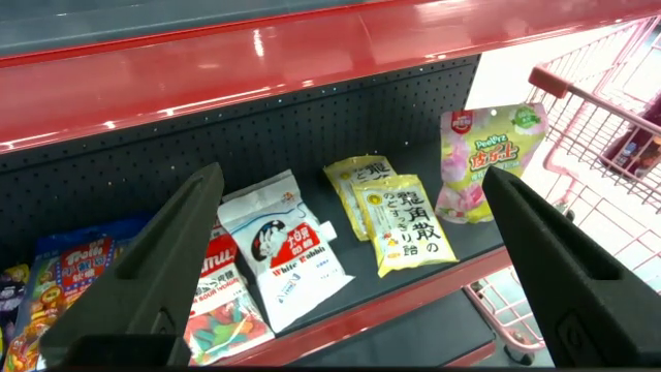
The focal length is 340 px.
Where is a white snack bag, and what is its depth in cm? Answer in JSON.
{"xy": [266, 218], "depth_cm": 54.9}
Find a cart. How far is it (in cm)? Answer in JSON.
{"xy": [591, 123], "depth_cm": 52.8}
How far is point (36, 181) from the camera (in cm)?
49.0
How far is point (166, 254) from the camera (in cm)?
8.7
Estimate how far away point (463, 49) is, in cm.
22.0
